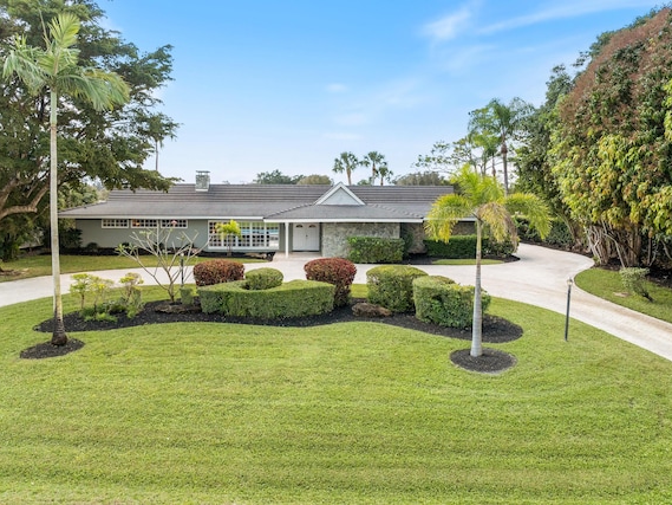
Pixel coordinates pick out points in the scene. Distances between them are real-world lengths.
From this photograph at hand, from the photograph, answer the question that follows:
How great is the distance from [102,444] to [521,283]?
47.4ft

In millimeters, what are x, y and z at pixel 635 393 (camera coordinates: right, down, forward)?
(4660, 2183, 6181)

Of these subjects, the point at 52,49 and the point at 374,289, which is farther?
the point at 374,289

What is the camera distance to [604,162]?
1213 cm

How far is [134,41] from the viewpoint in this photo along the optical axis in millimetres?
17466

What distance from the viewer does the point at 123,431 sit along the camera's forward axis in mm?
5040

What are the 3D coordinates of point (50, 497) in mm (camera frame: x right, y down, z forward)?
(-2814, 2409, 3949)

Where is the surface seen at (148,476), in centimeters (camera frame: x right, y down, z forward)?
(-200, 238, 427)

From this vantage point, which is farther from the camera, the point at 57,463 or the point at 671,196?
the point at 671,196

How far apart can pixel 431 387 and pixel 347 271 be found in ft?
17.2

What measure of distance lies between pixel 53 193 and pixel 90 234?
20262 mm

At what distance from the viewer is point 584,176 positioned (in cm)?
1344

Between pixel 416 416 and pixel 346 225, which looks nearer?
pixel 416 416

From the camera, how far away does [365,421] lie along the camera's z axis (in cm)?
530

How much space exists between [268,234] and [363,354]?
18700 mm

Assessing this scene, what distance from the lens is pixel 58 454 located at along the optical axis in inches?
181

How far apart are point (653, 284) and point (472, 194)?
11951 mm

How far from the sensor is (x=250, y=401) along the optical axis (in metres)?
5.79

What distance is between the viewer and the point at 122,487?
162 inches

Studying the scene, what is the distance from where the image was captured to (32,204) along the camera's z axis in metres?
17.3

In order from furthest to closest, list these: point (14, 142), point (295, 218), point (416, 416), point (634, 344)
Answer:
point (295, 218), point (14, 142), point (634, 344), point (416, 416)

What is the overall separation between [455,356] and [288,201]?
22541 mm

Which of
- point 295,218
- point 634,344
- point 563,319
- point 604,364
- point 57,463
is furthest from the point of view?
point 295,218
